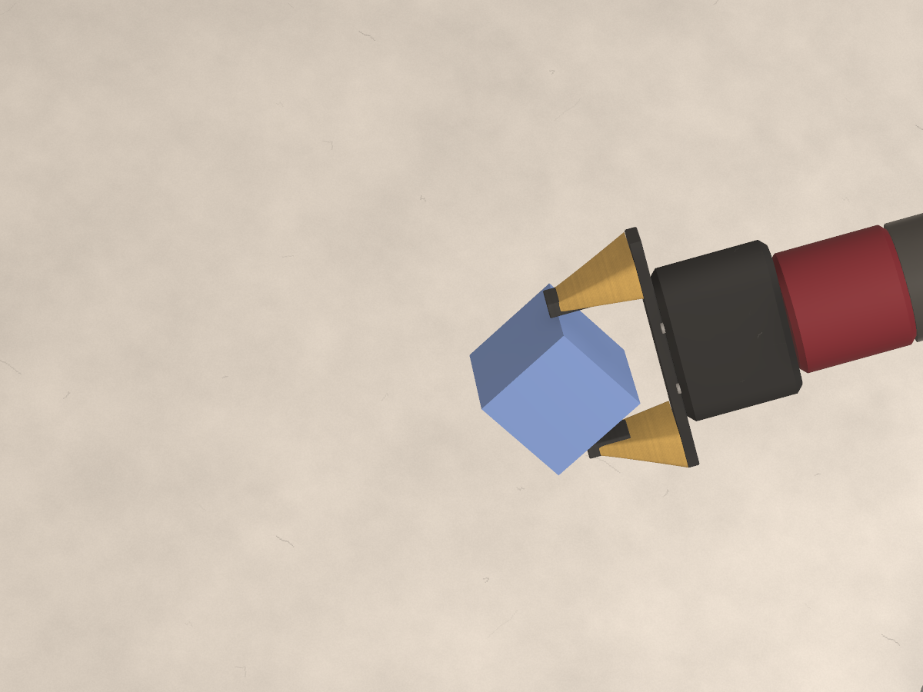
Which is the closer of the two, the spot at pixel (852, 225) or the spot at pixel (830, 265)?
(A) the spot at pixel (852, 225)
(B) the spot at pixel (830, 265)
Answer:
B
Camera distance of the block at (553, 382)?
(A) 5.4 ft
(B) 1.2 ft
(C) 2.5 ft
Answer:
A
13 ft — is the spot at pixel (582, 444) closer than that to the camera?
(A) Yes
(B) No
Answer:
A
